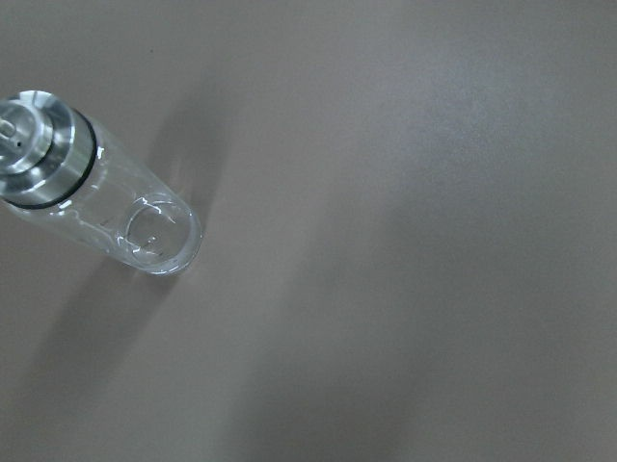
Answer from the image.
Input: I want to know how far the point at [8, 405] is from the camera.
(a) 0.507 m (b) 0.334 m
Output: (b) 0.334 m
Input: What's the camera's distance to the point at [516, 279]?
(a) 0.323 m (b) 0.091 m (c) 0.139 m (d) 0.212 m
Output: (a) 0.323 m
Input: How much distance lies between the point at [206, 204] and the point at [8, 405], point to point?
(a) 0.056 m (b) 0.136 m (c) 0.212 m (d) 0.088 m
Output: (c) 0.212 m
